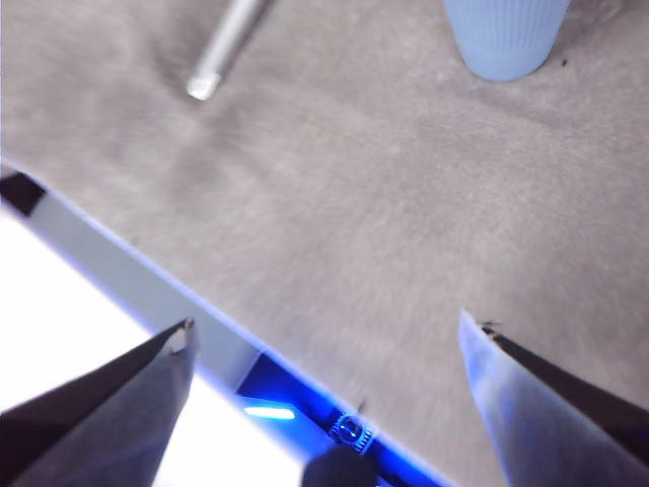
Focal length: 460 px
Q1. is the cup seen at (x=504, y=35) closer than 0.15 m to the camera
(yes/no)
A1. No.

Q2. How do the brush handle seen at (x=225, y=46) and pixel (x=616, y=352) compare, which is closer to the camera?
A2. Pixel (x=616, y=352).

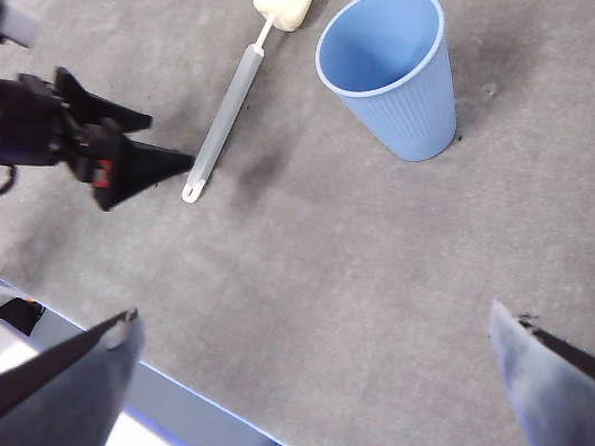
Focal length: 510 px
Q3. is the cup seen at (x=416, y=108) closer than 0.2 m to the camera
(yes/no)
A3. No.

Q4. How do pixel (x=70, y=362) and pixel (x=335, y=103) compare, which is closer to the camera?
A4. Pixel (x=70, y=362).

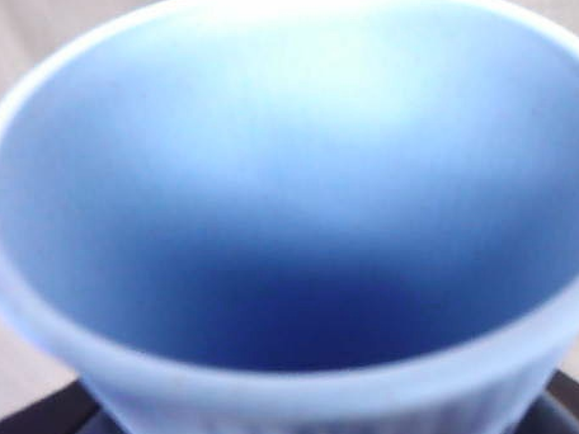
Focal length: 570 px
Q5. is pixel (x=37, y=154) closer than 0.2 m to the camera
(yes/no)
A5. Yes.

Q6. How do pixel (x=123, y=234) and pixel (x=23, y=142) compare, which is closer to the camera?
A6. Pixel (x=23, y=142).

